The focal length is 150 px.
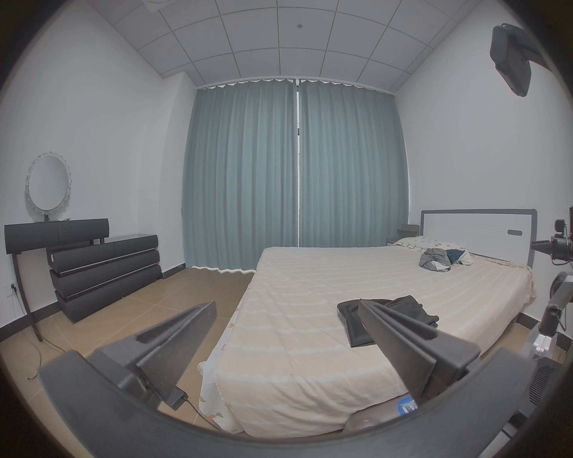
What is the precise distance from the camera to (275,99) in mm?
1834

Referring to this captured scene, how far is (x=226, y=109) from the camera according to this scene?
6.068 ft

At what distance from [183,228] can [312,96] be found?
2.70 meters

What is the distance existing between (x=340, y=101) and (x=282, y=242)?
2.26 metres

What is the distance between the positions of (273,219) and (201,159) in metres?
1.33

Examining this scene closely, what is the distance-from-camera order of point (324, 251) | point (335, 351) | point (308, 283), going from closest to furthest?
point (335, 351) < point (308, 283) < point (324, 251)

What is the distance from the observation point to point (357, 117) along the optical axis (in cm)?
184.8

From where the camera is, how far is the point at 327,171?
1.92 metres

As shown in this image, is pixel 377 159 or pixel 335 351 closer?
pixel 335 351

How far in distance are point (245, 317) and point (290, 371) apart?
226 mm

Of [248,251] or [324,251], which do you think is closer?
[324,251]

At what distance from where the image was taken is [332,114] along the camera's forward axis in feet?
6.07

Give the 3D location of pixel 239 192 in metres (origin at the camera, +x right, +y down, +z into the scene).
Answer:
(-0.612, -0.480, 1.956)

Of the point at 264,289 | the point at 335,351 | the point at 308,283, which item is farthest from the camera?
the point at 308,283

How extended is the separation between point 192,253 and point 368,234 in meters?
2.50

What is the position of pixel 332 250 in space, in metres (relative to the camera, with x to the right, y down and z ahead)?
(0.461, 0.215, 1.516)

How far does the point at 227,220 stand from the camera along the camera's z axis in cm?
198.6

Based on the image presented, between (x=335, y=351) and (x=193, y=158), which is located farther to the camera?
(x=193, y=158)

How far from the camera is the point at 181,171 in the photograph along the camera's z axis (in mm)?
1870

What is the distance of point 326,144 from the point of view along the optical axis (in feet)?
6.20

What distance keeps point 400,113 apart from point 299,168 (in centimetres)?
201.9

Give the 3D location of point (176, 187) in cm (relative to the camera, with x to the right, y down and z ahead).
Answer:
(-148.4, -56.8, 180.2)

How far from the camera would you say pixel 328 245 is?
2.00 meters
